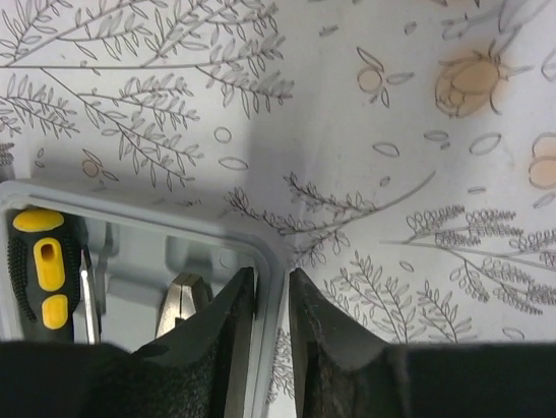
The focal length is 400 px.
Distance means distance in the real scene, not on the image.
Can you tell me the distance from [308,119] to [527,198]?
0.252 ft

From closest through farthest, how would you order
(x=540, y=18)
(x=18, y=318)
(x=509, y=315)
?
(x=540, y=18) < (x=509, y=315) < (x=18, y=318)

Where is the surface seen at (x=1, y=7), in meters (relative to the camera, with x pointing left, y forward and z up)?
(0.105, 0.152, 0.077)

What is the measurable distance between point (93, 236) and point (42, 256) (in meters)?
0.022

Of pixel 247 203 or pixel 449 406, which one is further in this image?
pixel 247 203

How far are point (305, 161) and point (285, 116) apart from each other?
0.056ft

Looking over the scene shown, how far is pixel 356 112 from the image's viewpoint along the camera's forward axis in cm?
13.5

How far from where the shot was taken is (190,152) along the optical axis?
153mm

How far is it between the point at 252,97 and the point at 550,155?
9.8 centimetres

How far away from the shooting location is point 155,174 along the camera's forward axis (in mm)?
160

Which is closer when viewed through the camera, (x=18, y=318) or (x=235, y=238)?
(x=235, y=238)

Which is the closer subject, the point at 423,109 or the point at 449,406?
the point at 449,406

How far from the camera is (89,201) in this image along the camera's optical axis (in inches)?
5.79

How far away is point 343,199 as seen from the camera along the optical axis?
0.476ft

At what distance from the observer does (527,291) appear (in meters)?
0.140

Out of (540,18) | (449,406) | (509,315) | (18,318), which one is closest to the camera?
(449,406)

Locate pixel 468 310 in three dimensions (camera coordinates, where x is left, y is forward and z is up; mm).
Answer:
(-71, 147, -38)

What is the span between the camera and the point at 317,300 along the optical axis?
0.106 meters

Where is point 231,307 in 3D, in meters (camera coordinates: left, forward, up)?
(0.012, 0.101, -0.025)

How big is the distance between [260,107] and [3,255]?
12.4cm

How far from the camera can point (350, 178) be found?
14.2 centimetres

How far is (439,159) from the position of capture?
0.133m
